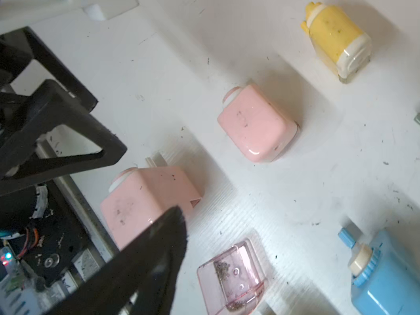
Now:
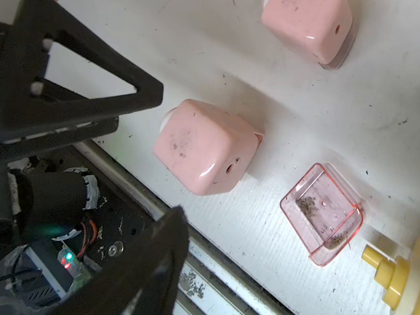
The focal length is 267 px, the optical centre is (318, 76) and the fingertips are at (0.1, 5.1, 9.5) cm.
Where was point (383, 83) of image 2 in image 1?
[310, 185]
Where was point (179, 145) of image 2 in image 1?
[121, 212]
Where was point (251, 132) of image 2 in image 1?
[188, 200]
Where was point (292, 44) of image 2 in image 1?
[238, 146]
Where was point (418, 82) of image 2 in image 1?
[337, 193]
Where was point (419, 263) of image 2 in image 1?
out of view
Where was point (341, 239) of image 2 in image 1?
[241, 306]
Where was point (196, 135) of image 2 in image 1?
[137, 208]
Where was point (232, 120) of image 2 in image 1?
[175, 185]
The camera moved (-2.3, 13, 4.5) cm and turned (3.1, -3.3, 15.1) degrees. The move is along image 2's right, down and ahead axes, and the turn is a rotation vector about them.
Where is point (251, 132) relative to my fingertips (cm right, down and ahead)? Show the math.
Match in image 1: (188, 200)
Lens distortion: small
Without the rotation = (188, 200) rotated by (-3.1, 3.3, -15.1) degrees = (241, 243)
Disparity in y = 243 - 132 = 111 px
Pixels from centre = 243 - 76 = 167 px
Depth = (focal length * move down - pixels from centre * move ahead) / disparity = (267 * 13 - 167 * 4.5) / 111 = (3471 - 751.5) / 111 = 2719.5 / 111 = 24.5 cm
Right of the camera: about -6.2 cm
Down from the camera: about 4.9 cm
From the fingertips = (right, down, depth) - fingertips = (-6.2, 4.9, 24.5) - (0.1, 5.1, 9.5) = (-6.3, -0.2, 15.0) cm
Between the fingers? no
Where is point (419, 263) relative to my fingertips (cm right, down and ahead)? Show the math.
Match in image 1: out of view, so can't triangulate
Estimated depth: about 17.4 cm
Right of the camera: about 6.5 cm
Down from the camera: about 11.4 cm
From the fingertips = (right, down, depth) - fingertips = (6.5, 11.4, 17.4) - (0.1, 5.1, 9.5) = (6.4, 6.3, 7.9) cm
Between the fingers? no
